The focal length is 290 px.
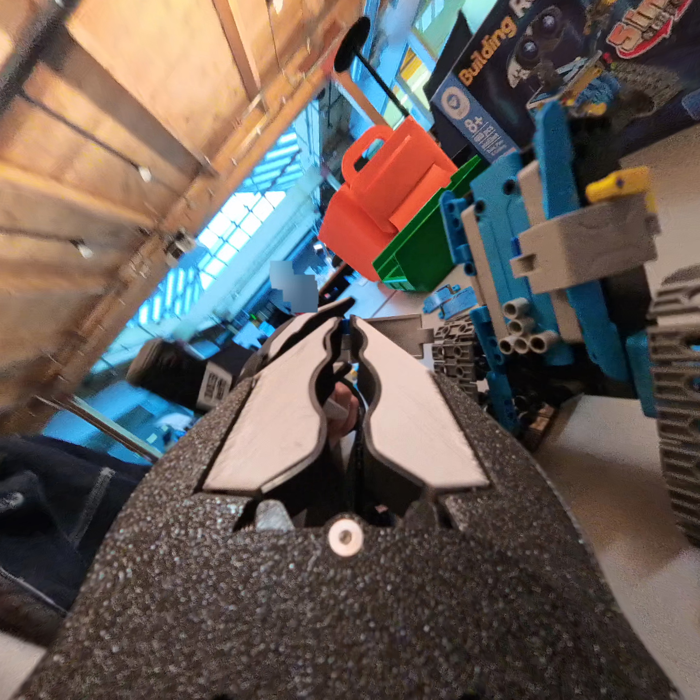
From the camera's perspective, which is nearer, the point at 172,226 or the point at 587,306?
the point at 587,306

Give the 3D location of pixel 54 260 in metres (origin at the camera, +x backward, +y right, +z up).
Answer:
(-3.611, -3.638, 1.105)

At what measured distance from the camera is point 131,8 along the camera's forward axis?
243.4cm

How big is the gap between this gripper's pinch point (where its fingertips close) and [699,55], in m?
0.387

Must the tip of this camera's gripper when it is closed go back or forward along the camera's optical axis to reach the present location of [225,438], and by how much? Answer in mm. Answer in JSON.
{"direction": "back", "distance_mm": 78}

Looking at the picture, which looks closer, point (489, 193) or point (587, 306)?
point (587, 306)

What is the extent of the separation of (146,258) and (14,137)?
2.253 m

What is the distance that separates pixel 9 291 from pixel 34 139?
1.566m

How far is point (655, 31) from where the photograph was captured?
250mm

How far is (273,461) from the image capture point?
69mm

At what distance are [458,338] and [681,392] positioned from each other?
100 mm

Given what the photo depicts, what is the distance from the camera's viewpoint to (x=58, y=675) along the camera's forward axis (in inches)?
1.59

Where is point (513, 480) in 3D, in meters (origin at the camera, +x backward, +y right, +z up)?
(-0.065, 0.036, -0.029)

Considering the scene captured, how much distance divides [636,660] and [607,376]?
9.9 centimetres

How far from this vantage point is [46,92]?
7.823ft

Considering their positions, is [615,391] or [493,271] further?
[493,271]

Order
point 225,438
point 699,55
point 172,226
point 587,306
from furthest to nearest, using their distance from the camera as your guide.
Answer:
point 172,226 > point 699,55 > point 587,306 > point 225,438

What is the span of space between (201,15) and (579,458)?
184.33 inches

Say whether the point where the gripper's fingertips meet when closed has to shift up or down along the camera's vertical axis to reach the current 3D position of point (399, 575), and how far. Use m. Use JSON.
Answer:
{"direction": "down", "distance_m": 0.051}

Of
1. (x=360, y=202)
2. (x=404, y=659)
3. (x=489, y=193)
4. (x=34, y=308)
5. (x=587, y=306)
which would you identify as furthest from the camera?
(x=34, y=308)

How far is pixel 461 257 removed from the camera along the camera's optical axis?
0.486 ft

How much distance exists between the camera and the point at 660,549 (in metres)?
0.114

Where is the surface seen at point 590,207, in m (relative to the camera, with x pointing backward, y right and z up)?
(-0.100, 0.082, 0.048)

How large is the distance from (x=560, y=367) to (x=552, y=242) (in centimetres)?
5.5

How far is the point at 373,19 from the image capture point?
388.8 cm

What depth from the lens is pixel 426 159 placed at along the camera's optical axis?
717 mm

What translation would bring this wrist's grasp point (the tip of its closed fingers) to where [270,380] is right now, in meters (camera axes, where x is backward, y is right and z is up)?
(0.059, -0.024, -0.025)
